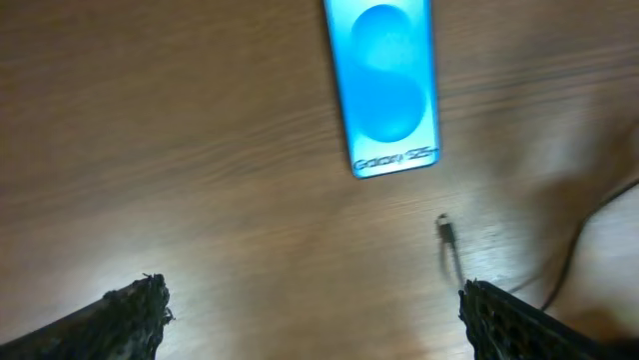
Tell me how far into the scene point 459,118 sits, measured from the camera. No need to be exact. Write numbers in words. Answer: two hundred seventy-three millimetres
Point 557,49 is how far from the camera? No need to be exact. Write numbers in words. Answer: two hundred fifty-eight millimetres
What's the distance between point 459,158 and point 270,244? No need to be exact. Write numbers in words. Answer: one hundred eighty-nine millimetres
Can you tell how far point 618,254 is from the camera? No need to be exact. Write numbers in words. Answer: three hundred thirty-two millimetres
Camera distance of point 459,158? No need to be exact. Write numbers in words. Answer: two hundred eighty-five millimetres
Depth check: is point 139,292 in front of point 139,151 from the camera's point of view? (yes/no) Answer: yes
Estimate how far from the lens point 270,244 is. No need to be exact. Write numbers in words. Answer: three hundred four millimetres
